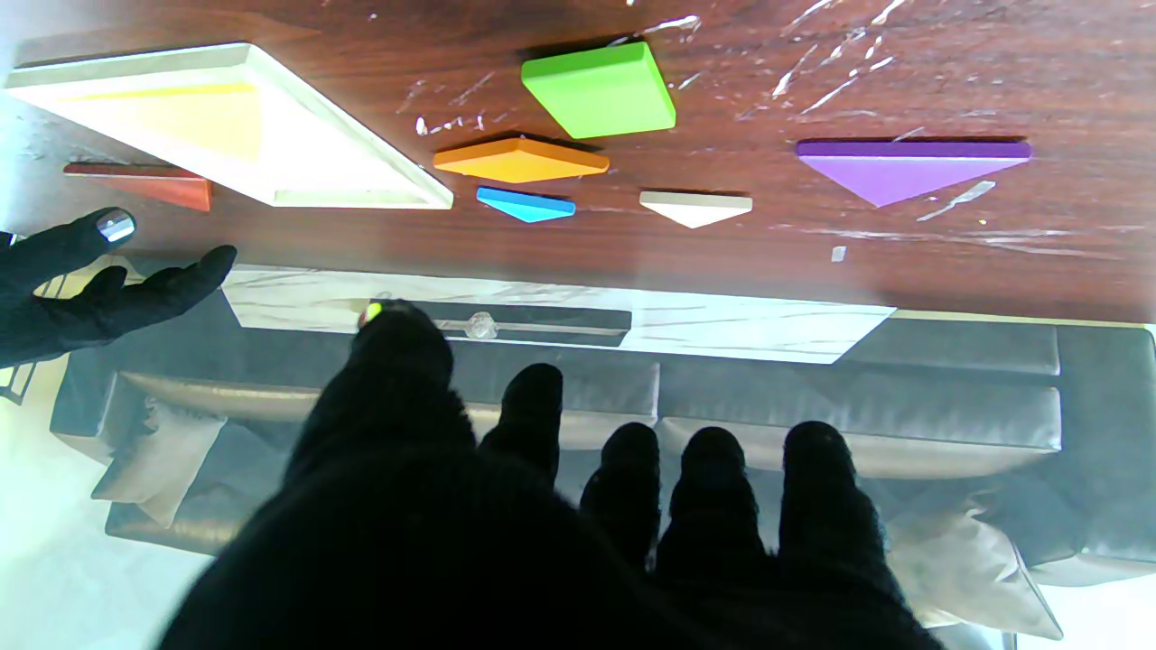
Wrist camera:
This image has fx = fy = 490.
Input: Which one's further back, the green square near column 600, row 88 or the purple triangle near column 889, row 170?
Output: the purple triangle
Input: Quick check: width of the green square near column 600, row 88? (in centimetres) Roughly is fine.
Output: about 5 centimetres
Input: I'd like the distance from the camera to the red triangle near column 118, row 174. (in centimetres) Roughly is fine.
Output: about 34 centimetres
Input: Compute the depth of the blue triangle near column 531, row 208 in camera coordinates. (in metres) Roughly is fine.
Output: about 0.33 metres
